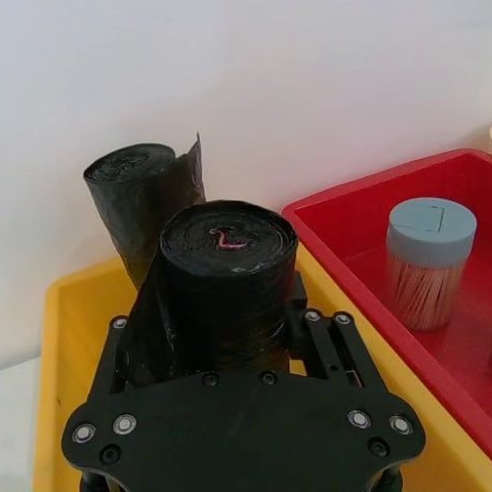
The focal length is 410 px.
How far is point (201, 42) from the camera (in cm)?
25.2
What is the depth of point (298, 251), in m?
0.285
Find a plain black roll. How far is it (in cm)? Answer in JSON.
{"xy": [136, 196], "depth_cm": 19.8}
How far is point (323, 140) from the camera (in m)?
0.323
